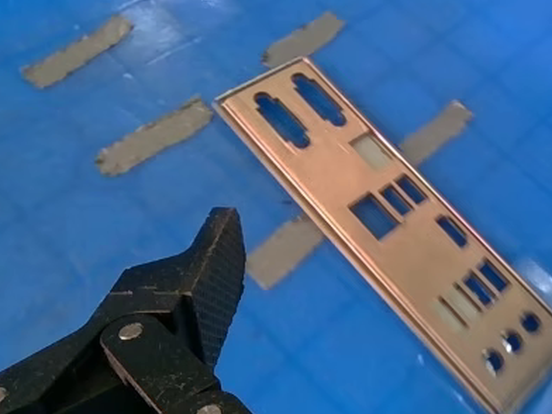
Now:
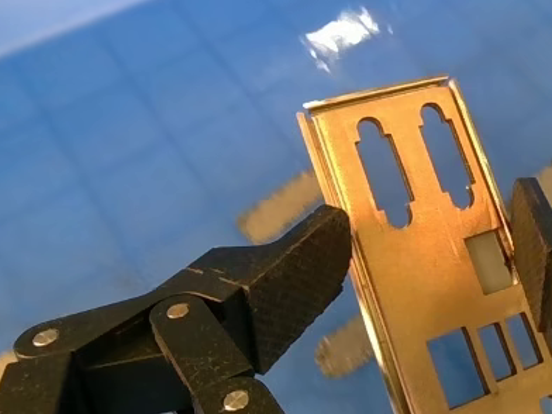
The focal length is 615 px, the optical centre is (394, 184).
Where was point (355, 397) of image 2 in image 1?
[132, 190]
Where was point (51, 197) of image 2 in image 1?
out of view
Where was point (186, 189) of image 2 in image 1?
out of view
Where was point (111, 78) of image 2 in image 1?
out of view
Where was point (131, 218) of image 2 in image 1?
out of view
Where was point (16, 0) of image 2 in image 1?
out of view
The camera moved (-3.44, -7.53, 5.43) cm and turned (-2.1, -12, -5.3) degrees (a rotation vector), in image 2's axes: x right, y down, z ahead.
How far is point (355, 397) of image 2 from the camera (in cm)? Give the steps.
Match in image 1: (132, 190)
Lens distortion: small
Corrected for the turn = (132, 190) rotated by (2.1, 12, 5.3) degrees = (275, 151)
Disparity in y = 151 − 397 = -246 px
Pixels from centre = 151 − 184 = -33 px
Depth = (focal length × move down − pixels from centre × move ahead) / disparity = (615 × (-7.53) − (-33) × 5.43) / (-246) = (-4630.95 − (-179.19)) / (-246) = -4451.76 / (-246) = 18.1 cm
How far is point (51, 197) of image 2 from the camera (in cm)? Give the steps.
Match in image 1: out of view, so can't triangulate
Estimated depth ≈ 20.4 cm
